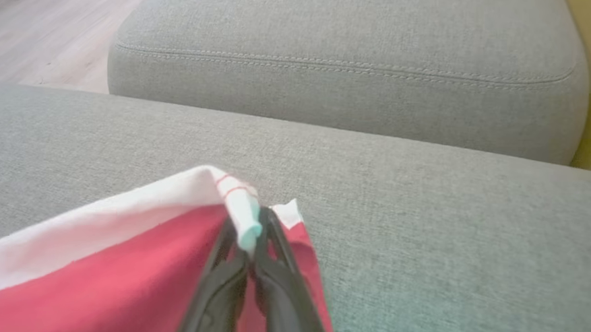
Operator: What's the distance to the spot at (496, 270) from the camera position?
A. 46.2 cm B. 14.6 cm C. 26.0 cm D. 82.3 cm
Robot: B
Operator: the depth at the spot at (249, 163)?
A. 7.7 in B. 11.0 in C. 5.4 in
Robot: A
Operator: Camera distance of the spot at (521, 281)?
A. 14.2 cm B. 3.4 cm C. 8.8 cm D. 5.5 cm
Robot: A
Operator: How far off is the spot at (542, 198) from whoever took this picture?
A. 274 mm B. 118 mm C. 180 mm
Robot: C
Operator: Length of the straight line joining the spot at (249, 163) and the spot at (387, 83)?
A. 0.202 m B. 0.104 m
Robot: A
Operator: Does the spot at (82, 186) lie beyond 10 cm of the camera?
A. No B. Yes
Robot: B
